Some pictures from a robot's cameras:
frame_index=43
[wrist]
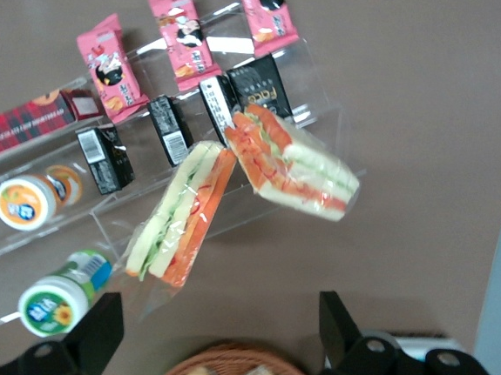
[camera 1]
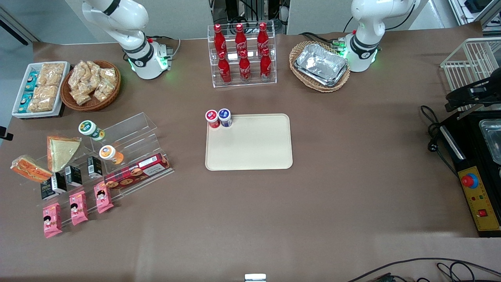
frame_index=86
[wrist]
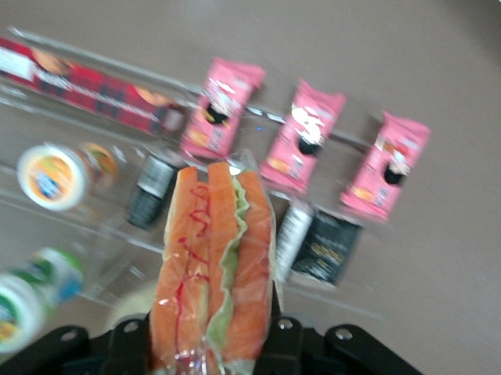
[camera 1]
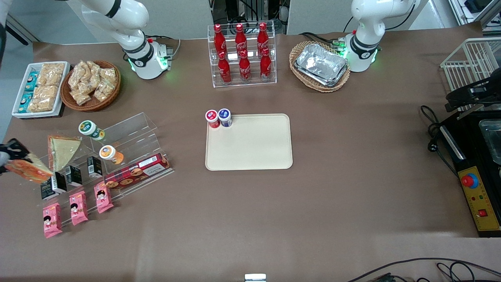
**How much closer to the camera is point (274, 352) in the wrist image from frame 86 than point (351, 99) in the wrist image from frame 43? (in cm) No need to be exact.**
39 centimetres

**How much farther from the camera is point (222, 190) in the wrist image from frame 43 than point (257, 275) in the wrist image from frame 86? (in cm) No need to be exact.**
19 centimetres

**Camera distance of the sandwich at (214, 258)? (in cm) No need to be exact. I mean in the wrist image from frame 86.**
around 13 centimetres

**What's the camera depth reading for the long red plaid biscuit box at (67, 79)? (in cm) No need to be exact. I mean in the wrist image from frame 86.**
around 34 centimetres

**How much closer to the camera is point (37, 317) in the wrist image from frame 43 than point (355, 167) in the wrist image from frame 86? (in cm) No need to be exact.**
16 centimetres

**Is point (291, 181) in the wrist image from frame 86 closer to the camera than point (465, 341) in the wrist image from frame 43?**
yes

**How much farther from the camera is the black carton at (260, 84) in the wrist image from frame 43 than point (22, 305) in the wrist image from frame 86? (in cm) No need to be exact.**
11 centimetres

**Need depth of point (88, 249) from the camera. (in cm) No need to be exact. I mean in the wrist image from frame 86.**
around 48 centimetres

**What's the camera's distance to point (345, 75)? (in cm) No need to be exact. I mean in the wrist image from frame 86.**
around 44 centimetres

